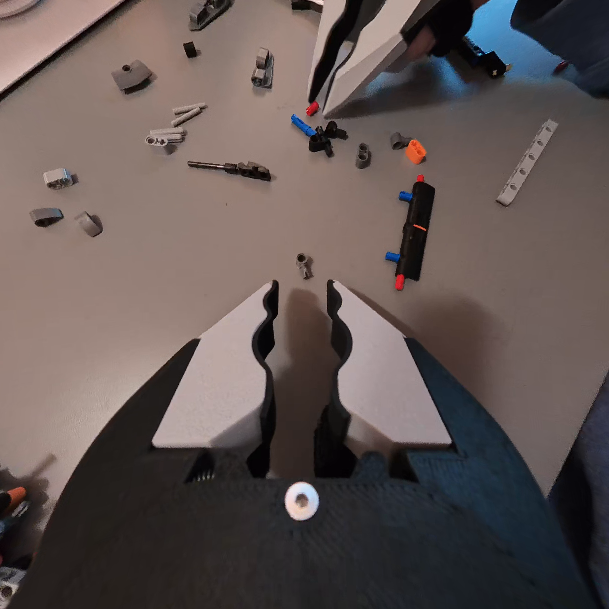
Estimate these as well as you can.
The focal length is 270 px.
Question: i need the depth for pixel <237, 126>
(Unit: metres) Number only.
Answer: 0.208

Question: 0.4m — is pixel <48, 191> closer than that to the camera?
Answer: Yes

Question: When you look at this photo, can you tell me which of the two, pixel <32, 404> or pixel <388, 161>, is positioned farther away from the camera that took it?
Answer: pixel <388, 161>

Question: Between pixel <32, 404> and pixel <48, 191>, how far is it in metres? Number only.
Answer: 0.138

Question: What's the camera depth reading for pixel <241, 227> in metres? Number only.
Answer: 0.186

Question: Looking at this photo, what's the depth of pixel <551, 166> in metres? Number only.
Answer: 0.211

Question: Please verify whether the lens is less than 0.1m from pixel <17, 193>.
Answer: No

